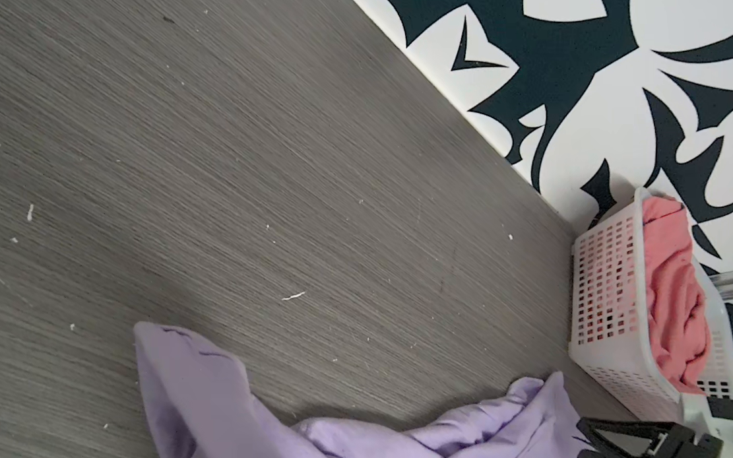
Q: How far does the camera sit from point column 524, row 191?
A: 26.5 inches
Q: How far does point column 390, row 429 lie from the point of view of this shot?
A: 14.5 inches
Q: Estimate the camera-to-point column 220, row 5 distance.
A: 15.2 inches
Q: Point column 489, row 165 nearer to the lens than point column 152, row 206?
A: no
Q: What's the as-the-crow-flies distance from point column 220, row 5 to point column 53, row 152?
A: 7.8 inches
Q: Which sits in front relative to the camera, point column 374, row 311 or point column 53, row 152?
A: point column 53, row 152
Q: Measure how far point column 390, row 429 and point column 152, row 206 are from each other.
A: 10.0 inches
